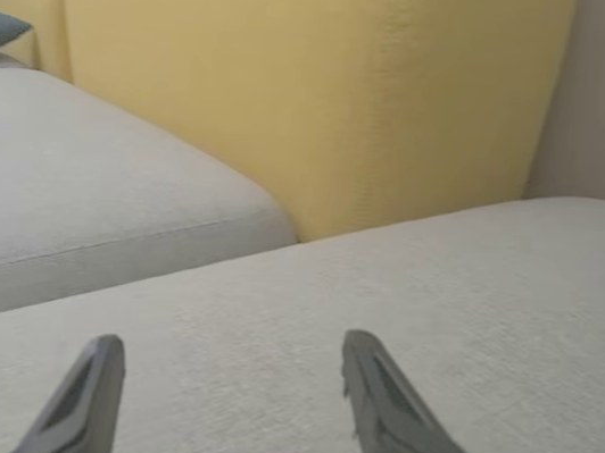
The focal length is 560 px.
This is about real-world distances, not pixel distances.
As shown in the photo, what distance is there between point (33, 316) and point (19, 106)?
2.315 feet

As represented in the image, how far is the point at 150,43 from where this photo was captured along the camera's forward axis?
0.989 m

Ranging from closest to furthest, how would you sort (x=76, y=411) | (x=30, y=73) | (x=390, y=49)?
(x=76, y=411)
(x=390, y=49)
(x=30, y=73)

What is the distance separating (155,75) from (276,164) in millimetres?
396

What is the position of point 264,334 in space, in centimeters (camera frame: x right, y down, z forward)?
(-2.0, 5.8, 29.4)

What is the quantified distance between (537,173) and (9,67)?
1.226 meters

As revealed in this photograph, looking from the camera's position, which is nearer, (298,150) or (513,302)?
(513,302)

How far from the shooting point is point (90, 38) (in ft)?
4.106

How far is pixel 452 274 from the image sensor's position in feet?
1.272

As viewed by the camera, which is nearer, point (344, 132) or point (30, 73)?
point (344, 132)

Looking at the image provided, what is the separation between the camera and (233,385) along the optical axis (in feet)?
0.820

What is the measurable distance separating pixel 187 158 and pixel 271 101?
125 millimetres

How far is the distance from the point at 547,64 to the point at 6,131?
68.0 centimetres

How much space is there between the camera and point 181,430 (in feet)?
0.718

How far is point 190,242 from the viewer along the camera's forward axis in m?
0.556

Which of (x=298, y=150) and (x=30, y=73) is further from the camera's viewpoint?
(x=30, y=73)

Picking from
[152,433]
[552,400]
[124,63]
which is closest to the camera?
[152,433]

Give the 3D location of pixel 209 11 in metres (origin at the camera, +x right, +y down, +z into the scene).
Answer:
(-0.132, -0.299, 0.811)

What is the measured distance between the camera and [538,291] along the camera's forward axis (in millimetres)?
371

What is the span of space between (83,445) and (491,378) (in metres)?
0.238

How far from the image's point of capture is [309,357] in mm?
276

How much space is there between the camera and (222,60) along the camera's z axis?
2.617ft

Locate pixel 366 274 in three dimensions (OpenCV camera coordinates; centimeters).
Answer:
(4.2, 3.3, 38.2)
